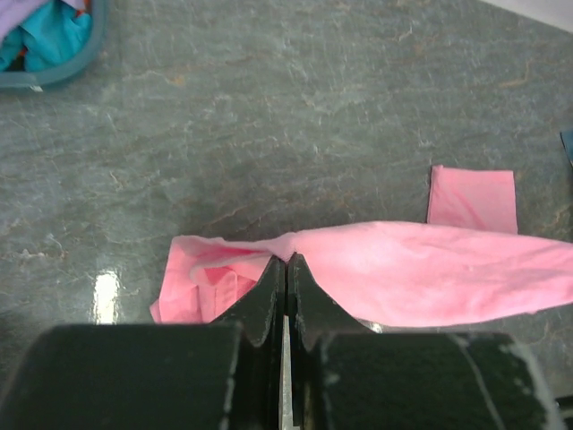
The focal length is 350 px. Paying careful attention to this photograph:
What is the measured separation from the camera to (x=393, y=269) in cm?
38.6

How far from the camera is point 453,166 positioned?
557 millimetres

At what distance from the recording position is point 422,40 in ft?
1.887

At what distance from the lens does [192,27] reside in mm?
438

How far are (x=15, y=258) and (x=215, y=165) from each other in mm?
221

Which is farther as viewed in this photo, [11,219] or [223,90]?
[223,90]

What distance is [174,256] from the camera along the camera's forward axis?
1.242 feet

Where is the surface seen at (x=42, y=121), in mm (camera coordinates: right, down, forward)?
(-261, -99, 364)

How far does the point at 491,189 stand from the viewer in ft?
1.901

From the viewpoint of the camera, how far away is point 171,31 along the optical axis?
427 mm

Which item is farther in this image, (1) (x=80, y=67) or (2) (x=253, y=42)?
(2) (x=253, y=42)

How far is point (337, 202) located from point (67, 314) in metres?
0.333

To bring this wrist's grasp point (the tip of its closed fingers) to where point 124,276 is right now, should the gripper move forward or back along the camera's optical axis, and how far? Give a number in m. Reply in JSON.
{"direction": "forward", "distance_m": 0.220}

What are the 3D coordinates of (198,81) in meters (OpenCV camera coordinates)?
(-0.115, -0.166, 0.429)

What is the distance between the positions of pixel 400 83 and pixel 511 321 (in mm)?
414

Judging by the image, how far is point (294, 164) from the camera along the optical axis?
1.502ft

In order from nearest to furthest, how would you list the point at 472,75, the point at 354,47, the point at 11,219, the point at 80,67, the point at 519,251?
1. the point at 80,67
2. the point at 11,219
3. the point at 519,251
4. the point at 354,47
5. the point at 472,75

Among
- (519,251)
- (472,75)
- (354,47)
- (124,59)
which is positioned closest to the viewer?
(124,59)

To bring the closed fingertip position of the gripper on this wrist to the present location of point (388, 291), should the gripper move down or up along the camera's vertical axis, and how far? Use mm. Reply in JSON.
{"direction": "down", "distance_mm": 63}

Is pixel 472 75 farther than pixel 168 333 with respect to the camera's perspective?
Yes

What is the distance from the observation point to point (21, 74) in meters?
0.294

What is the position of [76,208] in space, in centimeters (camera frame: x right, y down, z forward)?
(-22.4, -0.8, 36.3)

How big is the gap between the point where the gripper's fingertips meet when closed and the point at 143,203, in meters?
0.289

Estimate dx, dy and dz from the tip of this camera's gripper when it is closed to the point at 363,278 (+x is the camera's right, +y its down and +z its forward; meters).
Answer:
(0.076, 0.046, 0.218)

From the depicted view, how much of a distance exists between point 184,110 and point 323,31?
0.242 metres

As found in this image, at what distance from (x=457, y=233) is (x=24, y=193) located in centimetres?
48.0

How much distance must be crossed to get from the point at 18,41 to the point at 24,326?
267 mm
